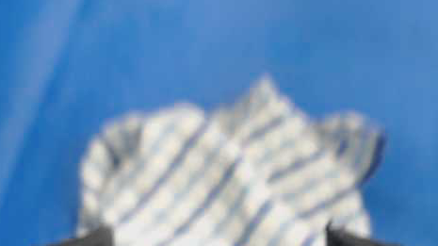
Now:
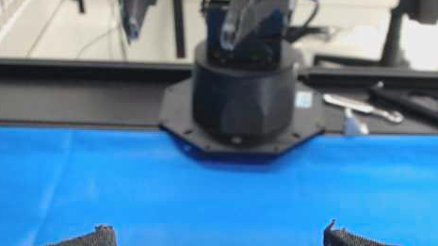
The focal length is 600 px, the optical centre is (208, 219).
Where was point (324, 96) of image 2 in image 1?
out of view
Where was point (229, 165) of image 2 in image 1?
out of view
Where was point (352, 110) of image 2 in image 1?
out of view
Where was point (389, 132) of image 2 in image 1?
out of view
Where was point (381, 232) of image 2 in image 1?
out of view
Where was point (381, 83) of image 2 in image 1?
out of view
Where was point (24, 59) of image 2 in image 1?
out of view
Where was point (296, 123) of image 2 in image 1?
out of view
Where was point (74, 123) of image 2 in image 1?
out of view
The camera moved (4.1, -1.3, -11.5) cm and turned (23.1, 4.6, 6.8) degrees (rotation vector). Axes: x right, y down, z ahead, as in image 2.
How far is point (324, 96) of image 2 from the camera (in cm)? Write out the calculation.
Same point in image 1: out of view, so can't triangulate
Estimated depth ≈ 83.6 cm
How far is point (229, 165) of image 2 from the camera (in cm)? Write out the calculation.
Same point in image 1: out of view, so can't triangulate
Estimated depth ≈ 69.7 cm
